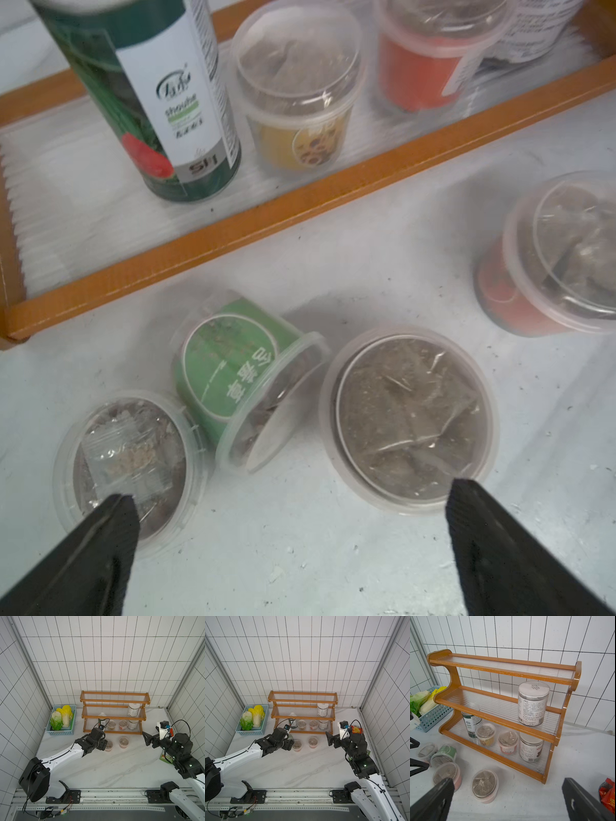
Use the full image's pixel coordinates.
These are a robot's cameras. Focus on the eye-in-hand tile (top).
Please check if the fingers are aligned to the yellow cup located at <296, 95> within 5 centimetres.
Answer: Nope
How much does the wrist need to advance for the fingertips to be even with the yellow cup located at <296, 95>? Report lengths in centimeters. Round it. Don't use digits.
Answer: Fourteen centimetres
